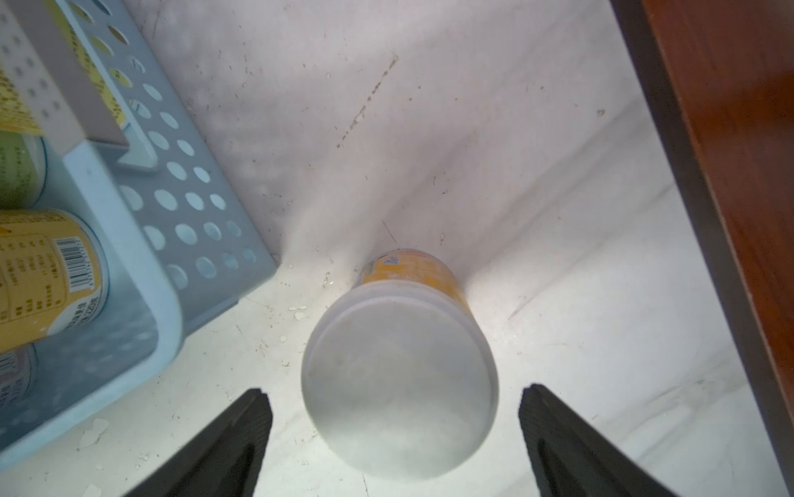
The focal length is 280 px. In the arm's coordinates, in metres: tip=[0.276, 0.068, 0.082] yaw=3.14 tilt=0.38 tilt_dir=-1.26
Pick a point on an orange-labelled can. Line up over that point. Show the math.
Orange-labelled can: at (399, 387)
Where the gripper would land: (393, 401)
Offset right in the image ≈ 0.003 m
Offset up in the image ≈ 0.007 m
Image right, in the arm's axes = (cos(yaw), sin(yaw)) = (cos(3.14), sin(3.14)) = (-1.000, 0.002)
Image up, in the arm's axes = (-sin(yaw), cos(yaw)) = (-0.002, -1.000)
Move = offset right × image right + offset up × image up = 0.003 × (-1.000, 0.002) + 0.007 × (-0.002, -1.000) = (-0.003, -0.007) m
Goal = tip + move = (0.276, 0.068) + (-0.003, -0.007) = (0.273, 0.061) m
Distance to move = √((-0.003)² + (-0.007)²) = 0.008 m
Already lined up (within 0.02 m)? 0.008 < 0.02, so yes
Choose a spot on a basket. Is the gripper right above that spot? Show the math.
Basket: at (142, 266)
Where the gripper would land: (393, 401)
Offset right in the image ≈ -0.074 m
Offset up in the image ≈ 0.044 m
Image right, in the arm's axes = (cos(yaw), sin(yaw)) = (cos(3.14), sin(3.14)) = (-1.000, 0.002)
Image up, in the arm's axes = (-sin(yaw), cos(yaw)) = (-0.002, -1.000)
Move = offset right × image right + offset up × image up = -0.074 × (-1.000, 0.002) + 0.044 × (-0.002, -1.000) = (0.074, -0.044) m
Goal = tip + move = (0.276, 0.068) + (0.074, -0.044) = (0.350, 0.024) m
Distance to move = √(0.074² + (-0.044)²) = 0.086 m
Lined up (within 0.02 m)? 0.086 ≥ 0.02, so no
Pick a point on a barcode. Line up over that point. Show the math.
Barcode: at (73, 262)
Where the gripper would land: (393, 401)
Offset right in the image ≈ -0.197 m
Offset up in the image ≈ 0.031 m
Image right, in the arm's axes = (cos(yaw), sin(yaw)) = (cos(3.14), sin(3.14)) = (-1.000, 0.002)
Image up, in the arm's axes = (-sin(yaw), cos(yaw)) = (-0.002, -1.000)
Move = offset right × image right + offset up × image up = -0.197 × (-1.000, 0.002) + 0.031 × (-0.002, -1.000) = (0.197, -0.031) m
Goal = tip + move = (0.276, 0.068) + (0.197, -0.031) = (0.473, 0.037) m
Distance to move = √(0.197² + (-0.031)²) = 0.199 m
Already lined up (within 0.02 m)? 0.199 ≥ 0.02, so no
